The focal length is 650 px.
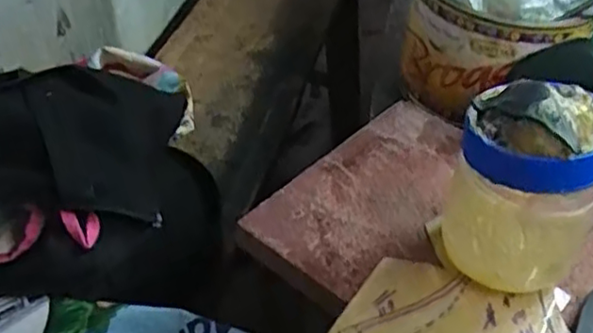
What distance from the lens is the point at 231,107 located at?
37.82 inches

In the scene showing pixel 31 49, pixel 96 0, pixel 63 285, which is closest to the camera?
pixel 63 285

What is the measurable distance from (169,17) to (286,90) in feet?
1.708

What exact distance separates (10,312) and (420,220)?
40.6cm

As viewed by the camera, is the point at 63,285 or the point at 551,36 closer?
the point at 551,36

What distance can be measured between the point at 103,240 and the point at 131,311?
7.0 centimetres

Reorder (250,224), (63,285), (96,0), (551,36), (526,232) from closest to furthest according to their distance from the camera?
(526,232) < (250,224) < (551,36) < (63,285) < (96,0)

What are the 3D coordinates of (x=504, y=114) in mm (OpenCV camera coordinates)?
(101, -25, 316)

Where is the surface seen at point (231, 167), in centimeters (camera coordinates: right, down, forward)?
(-8.6, 0.1, 87.0)

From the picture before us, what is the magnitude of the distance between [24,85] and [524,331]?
52.5cm

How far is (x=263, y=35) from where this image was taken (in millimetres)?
1105

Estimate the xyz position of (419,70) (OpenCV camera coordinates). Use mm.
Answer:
(99, -78, 528)

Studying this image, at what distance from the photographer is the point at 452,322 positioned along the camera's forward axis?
1.127ft

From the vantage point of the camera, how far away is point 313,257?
373 millimetres

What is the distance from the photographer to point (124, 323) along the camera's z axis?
58.4 cm

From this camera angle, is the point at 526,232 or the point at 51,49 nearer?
the point at 526,232

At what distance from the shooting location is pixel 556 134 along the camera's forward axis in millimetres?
293

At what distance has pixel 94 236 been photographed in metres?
0.596

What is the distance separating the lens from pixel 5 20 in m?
0.828

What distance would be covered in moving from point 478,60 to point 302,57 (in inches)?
21.59

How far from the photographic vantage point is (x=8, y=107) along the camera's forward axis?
62.6 cm

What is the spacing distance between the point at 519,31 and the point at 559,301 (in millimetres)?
204
